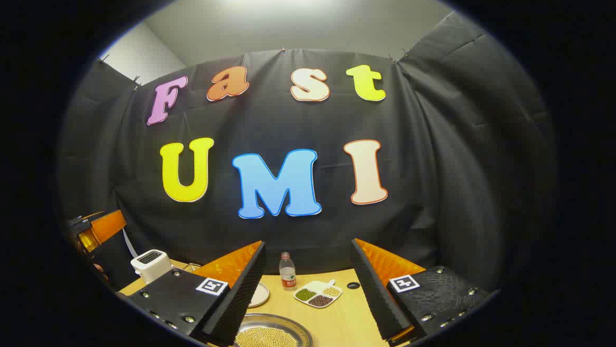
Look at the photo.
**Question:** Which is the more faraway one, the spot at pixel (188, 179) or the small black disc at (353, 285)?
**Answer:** the spot at pixel (188, 179)

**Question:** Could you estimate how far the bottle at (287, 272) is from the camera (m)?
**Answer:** 0.54 meters

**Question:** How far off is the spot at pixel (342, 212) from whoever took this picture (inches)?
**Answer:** 27 inches

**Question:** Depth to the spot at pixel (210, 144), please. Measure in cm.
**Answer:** 65 centimeters

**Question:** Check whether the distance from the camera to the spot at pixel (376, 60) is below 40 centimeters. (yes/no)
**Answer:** no

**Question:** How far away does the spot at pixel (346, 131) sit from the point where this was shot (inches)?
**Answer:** 27 inches

